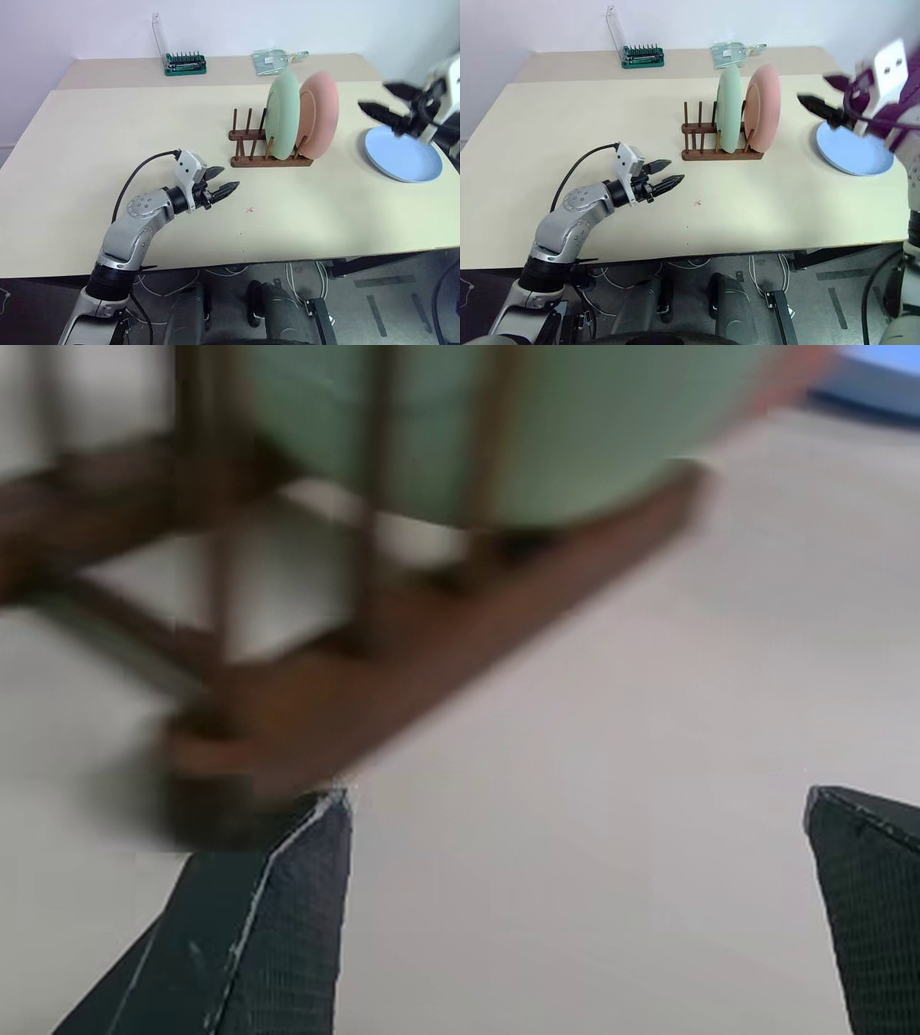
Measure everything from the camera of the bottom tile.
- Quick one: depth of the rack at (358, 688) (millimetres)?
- 194 mm
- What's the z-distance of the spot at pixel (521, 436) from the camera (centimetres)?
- 21.5 cm
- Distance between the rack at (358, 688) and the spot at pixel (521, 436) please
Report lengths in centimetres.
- 6.8 cm
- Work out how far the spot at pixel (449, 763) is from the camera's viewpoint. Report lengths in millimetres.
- 217 mm
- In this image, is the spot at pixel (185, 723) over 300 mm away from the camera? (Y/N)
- N
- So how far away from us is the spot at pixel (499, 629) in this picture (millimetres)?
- 232 mm
